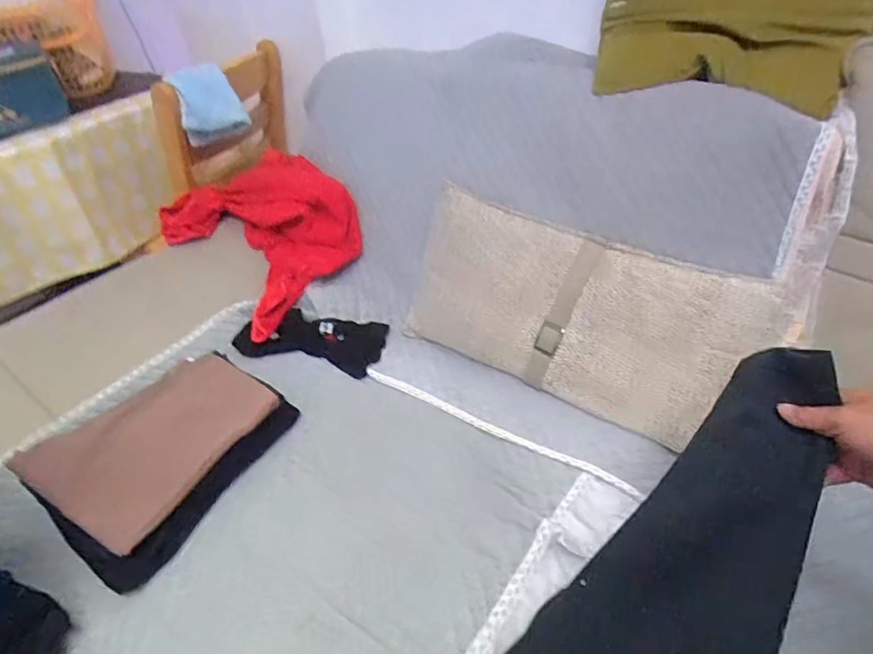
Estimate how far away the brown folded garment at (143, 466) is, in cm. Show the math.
Edge pixels: (220, 356), (63, 515)
Actual size ≈ 34.3 cm
Size in pixels = √((220 − 63)² + (515 − 356)²) = 223 px
Focal length ≈ 560 px
Depth = focal length × actual size / size in pixels = 560 × 34.3 / 223 = 86.1 cm
